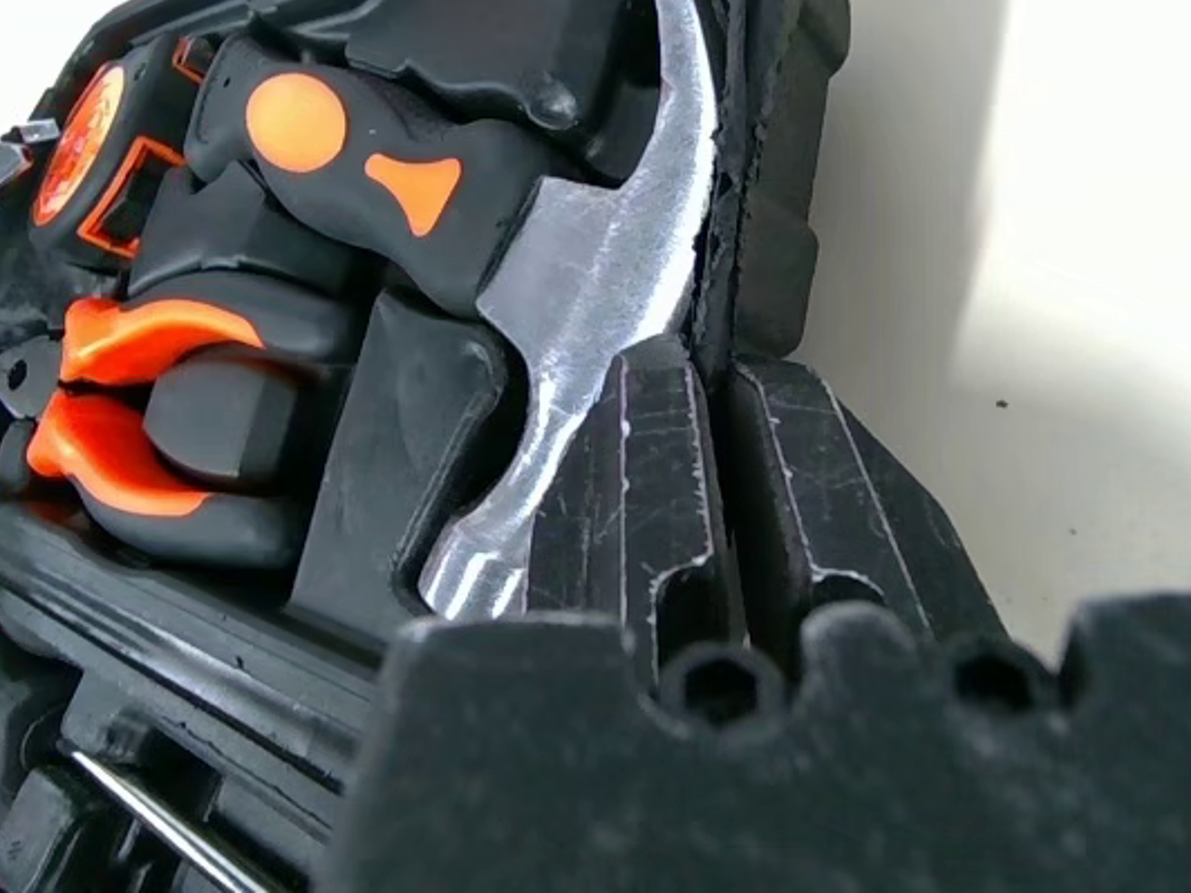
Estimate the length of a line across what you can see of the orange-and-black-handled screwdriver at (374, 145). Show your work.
Real span ≈ 2.9 cm
Edges: (326, 235), (403, 93)
Span in the image = √((403 - 326)² + (235 - 93)²) = 162 px
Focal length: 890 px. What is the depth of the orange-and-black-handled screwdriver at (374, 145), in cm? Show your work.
Depth = focal length · real span / span in the image = 890 · 2.9 / 162 = 15.9 cm
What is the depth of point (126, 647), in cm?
14.4
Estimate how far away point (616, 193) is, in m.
0.118
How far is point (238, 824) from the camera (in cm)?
13.3
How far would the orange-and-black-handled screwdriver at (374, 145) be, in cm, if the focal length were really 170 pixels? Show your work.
Depth = focal length · real span / span in the image = 170 · 2.9 / 162 = 3.0 cm
